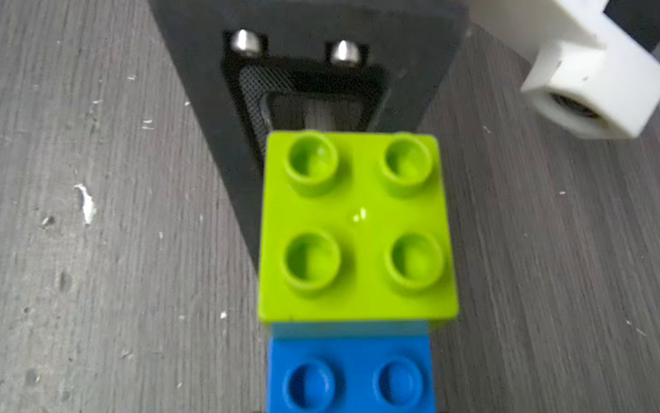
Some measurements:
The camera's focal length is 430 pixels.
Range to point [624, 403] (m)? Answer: 0.157m
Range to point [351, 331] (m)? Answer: 0.077m
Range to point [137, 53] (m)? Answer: 0.192m
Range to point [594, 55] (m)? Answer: 0.116m
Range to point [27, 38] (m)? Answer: 0.191m
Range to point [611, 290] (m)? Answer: 0.170m
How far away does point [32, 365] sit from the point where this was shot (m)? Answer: 0.151m
